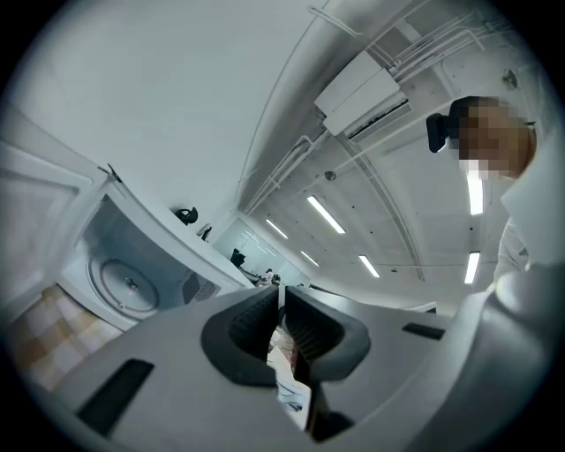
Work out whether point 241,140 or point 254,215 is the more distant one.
point 254,215
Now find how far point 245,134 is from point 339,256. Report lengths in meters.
5.22
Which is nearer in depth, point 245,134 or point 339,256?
point 245,134
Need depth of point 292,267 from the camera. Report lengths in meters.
5.44
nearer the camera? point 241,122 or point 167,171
point 167,171
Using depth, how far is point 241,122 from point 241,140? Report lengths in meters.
0.31
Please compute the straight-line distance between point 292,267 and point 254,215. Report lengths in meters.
2.65
